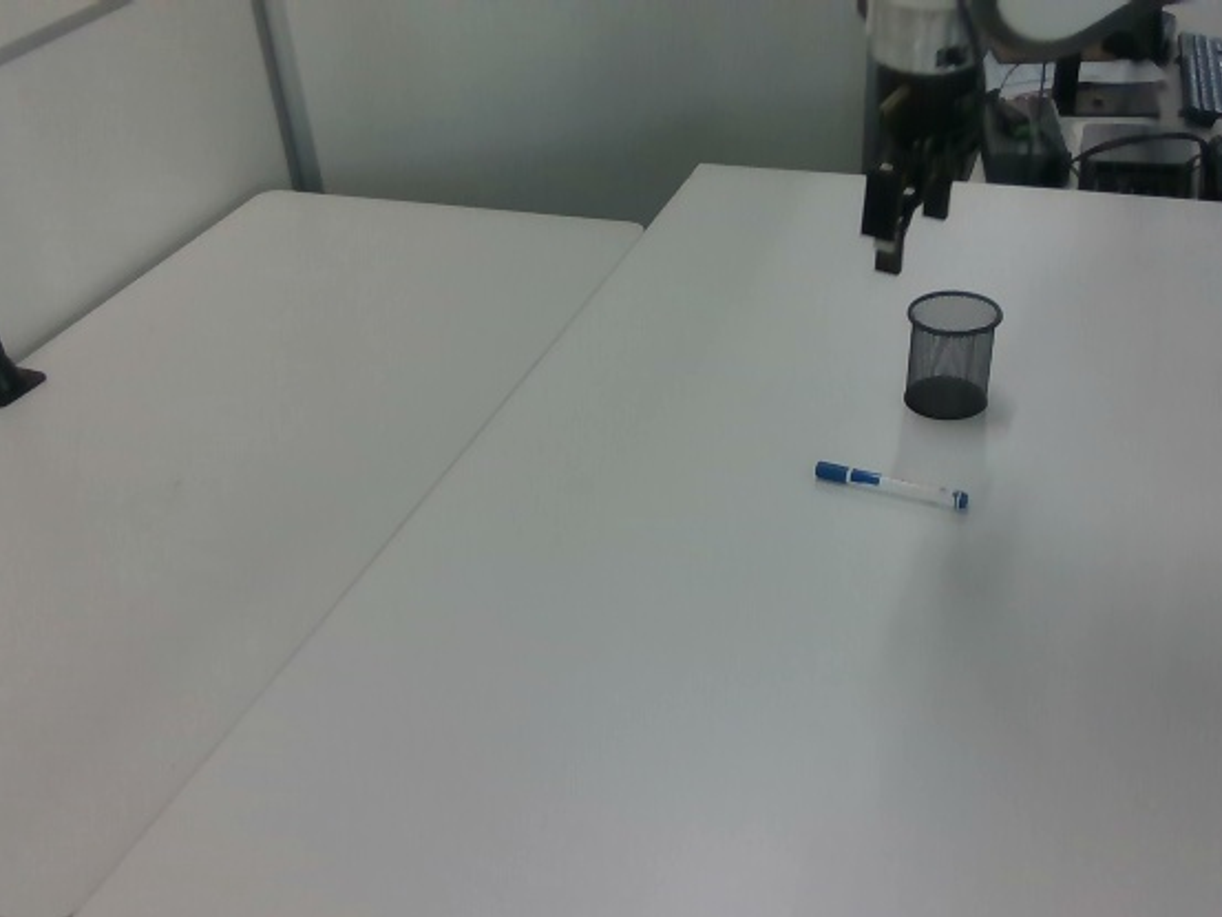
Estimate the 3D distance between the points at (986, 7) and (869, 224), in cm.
21.7
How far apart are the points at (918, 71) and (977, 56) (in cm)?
4.2
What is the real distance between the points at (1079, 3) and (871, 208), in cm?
24.2
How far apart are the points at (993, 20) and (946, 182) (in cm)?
26.6
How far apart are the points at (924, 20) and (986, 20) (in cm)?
8.4
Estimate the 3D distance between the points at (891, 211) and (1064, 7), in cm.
22.5
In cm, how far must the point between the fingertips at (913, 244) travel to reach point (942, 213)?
4.4
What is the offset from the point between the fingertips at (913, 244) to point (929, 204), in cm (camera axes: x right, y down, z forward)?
1.7, -3.7, 1.9
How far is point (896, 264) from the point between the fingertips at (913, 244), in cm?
5.2
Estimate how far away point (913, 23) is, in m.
0.943
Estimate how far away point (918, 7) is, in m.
0.936
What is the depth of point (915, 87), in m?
0.983
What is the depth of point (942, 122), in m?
0.998
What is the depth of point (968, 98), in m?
0.996
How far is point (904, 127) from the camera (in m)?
1.006
